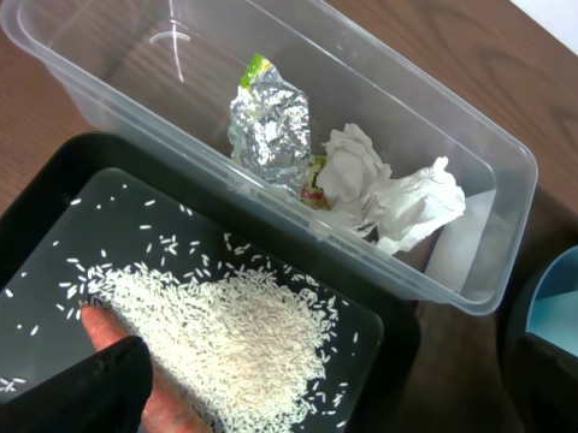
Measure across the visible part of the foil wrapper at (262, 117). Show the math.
True span: about 6.4 cm
Edge pixels: (232, 102), (310, 141)
Apparent span = sqrt((310 - 232)^2 + (141 - 102)^2) = 87 px
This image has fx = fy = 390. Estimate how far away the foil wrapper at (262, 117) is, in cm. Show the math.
Distance from the camera = focal length * true span / apparent span = 390 * 6.4 / 87 = 28.7 cm
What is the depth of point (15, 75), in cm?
27.2
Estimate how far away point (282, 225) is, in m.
0.268
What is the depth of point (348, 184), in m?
0.302
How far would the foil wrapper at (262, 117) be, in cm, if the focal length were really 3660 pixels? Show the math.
Distance from the camera = focal length * true span / apparent span = 3660 * 6.4 / 87 = 269.2 cm
